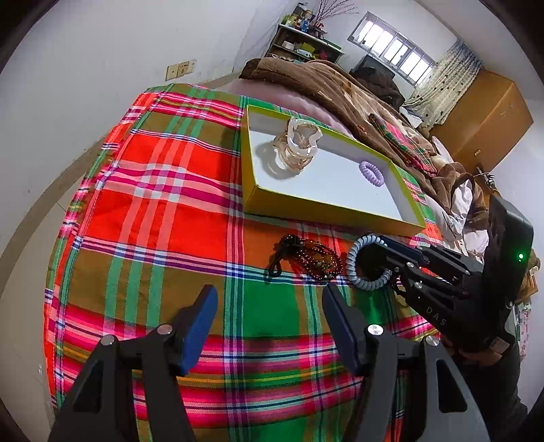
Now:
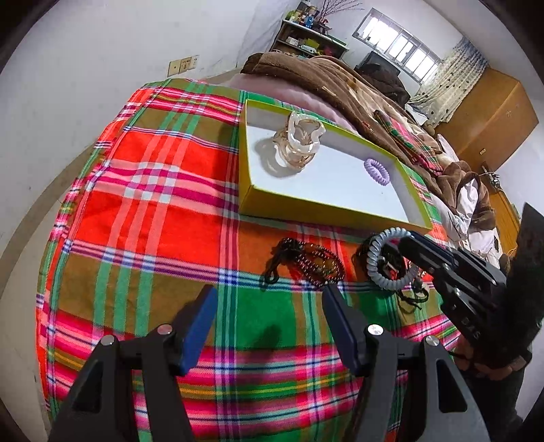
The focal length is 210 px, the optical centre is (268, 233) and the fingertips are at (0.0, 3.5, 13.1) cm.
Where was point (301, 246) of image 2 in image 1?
[301, 242]
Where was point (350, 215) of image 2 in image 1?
[347, 214]
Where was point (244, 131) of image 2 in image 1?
[247, 135]
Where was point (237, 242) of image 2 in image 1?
[243, 238]
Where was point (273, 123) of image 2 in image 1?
[273, 128]
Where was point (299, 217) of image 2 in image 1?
[299, 215]
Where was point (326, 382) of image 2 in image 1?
[329, 370]
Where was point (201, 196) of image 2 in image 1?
[207, 196]
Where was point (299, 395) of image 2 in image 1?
[303, 383]
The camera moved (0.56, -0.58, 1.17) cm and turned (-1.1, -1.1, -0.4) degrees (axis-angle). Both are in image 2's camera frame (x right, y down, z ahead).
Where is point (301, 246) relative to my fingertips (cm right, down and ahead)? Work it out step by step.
Match in image 1: (301, 242)
Lens distortion: small
Corrected for the turn = (301, 242) rotated by (1.1, 1.1, 0.4) degrees = (305, 238)
Parallax in y = 238 − 246 = -8 px, too small to triangulate
Estimated depth ≈ 16.3 cm
Right of the camera = (x − centre x) × depth / focal length = (301 − 268) × 16.3 / 210 = 2.6 cm
Down from the camera = (y − centre y) × depth / focal length = (246 − 233) × 16.3 / 210 = 1.0 cm
From the fingertips = (right, down, depth) − fingertips = (2.6, 1.0, 16.3) − (0.0, 3.5, 13.1) = (2.6, -2.5, 3.2) cm
Would the fingertips close on that exact spot? no
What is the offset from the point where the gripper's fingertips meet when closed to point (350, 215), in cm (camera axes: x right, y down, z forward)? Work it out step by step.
Match in image 1: (347, 214)
Lens distortion: small
Corrected for the turn = (347, 214) rotated by (1.1, 1.1, 0.4) degrees = (352, 210)
Parallax in y = 210 − 215 = -5 px, too small to triangulate
Estimated depth ≈ 18.0 cm
Right of the camera ≈ 7.4 cm
Down from the camera ≈ -1.6 cm
From the fingertips = (right, down, depth) − fingertips = (7.4, -1.6, 18.0) − (0.0, 3.5, 13.1) = (7.4, -5.1, 4.9) cm
Would the fingertips close on that exact spot? no
